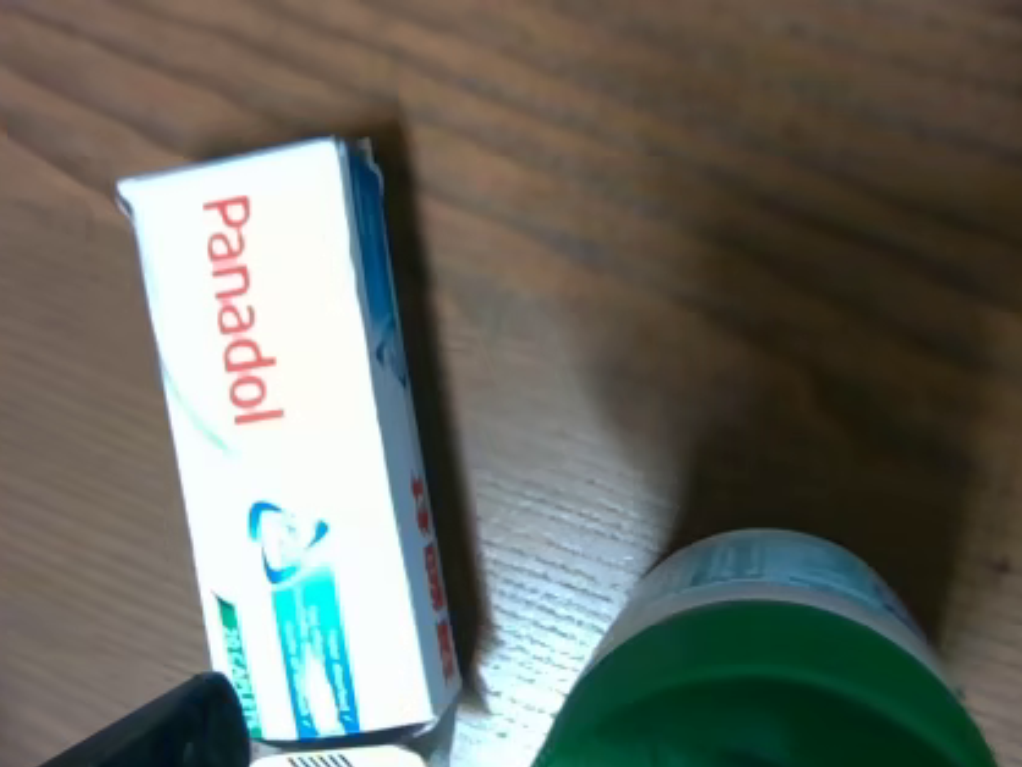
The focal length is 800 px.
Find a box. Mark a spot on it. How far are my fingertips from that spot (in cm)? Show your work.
Where the fingertips would meet: at (624, 727), depth ~ 9.5 cm
Box: at (255, 223), depth ~ 15.9 cm
Ahead = object depth - fingertip depth = 15.9 - 9.5 = 6.4 cm
Right of the fingertips ~ -7.4 cm
Down from the fingertips ~ -7.8 cm
Total distance = sqrt(ahead**2 + right**2 + down**2) = sqrt(6.4**2 + (-7.4)**2 + (-7.8)**2) = 12.5 cm
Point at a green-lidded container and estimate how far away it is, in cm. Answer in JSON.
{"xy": [766, 748], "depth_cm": 8.9}
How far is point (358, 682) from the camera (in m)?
0.162
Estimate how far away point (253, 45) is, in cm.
18.2
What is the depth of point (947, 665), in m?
0.166
